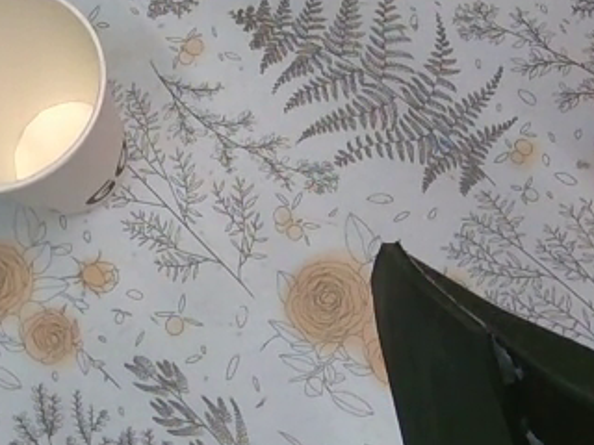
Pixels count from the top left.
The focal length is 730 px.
Prompt: How far from point (318, 243) is point (420, 371)?
A) 10 inches B) 79 inches C) 19 inches D) 39 inches
Response: A) 10 inches

Prompt: From the camera's point of view, is point (387, 394) more than 7 inches away?
A) No B) Yes
Response: B) Yes

Prompt: Estimate the distance between the camera and point (77, 321).
A) 35 inches B) 9 inches C) 14 inches D) 22 inches
Response: C) 14 inches

Prompt: is point (420, 371) behind point (318, 243) depth-wise
A) Yes B) No
Response: B) No

Prompt: So how far away from us is point (164, 67) in this picture?
A) 22 inches B) 15 inches
Response: B) 15 inches

Prompt: Does point (114, 282) lie beyond 31 inches of the camera?
A) No B) Yes
Response: A) No

Prompt: Report the depth value at point (197, 112).
A) 105 inches B) 55 inches C) 15 inches D) 29 inches
Response: C) 15 inches

